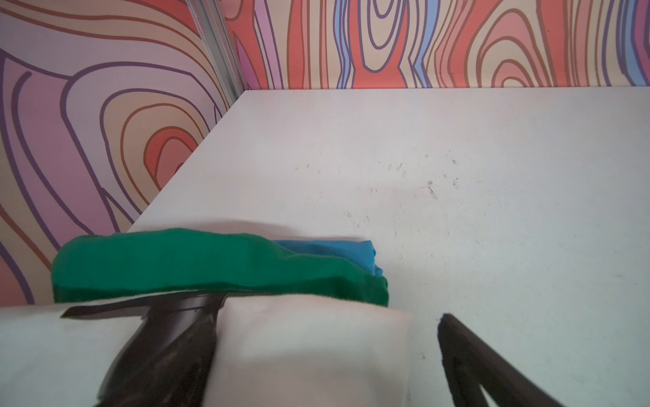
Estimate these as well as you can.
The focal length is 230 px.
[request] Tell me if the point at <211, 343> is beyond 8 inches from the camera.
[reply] Nope
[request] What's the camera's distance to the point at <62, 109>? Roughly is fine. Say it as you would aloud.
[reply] Nine inches
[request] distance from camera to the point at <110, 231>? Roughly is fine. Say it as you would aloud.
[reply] Eleven inches
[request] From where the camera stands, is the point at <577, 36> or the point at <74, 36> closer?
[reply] The point at <74, 36>
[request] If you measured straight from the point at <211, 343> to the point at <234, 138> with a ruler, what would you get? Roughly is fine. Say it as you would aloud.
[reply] Eleven inches
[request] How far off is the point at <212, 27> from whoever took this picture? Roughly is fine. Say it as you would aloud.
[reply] Fifteen inches
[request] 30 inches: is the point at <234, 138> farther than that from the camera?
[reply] Nope
